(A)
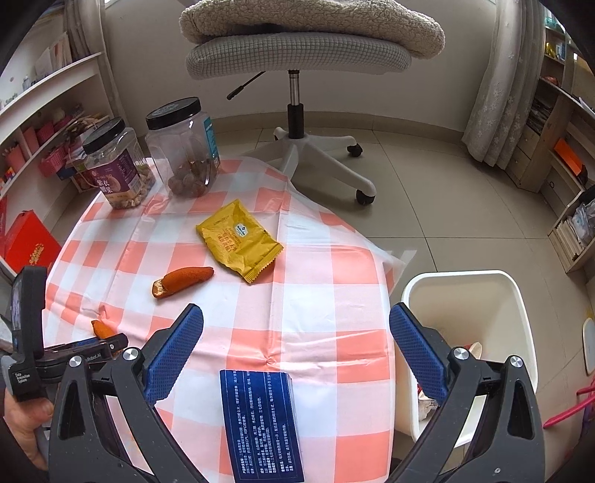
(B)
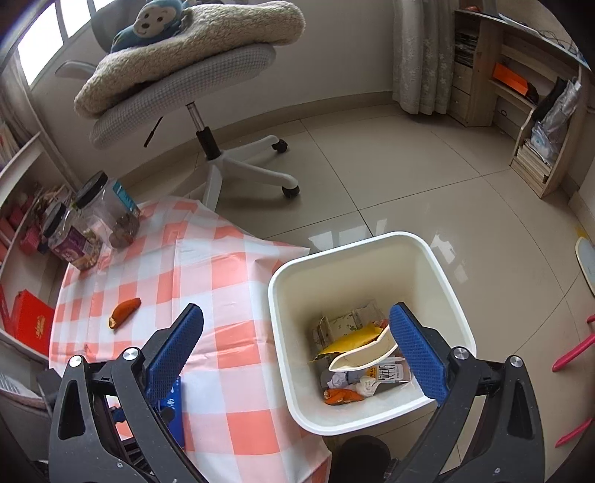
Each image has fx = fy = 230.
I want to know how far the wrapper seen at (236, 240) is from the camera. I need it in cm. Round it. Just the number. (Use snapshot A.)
29
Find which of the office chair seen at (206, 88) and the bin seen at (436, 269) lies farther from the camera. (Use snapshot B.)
office chair
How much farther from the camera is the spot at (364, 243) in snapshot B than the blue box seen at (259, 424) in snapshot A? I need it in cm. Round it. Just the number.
16
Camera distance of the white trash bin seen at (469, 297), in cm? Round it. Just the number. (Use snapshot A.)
27
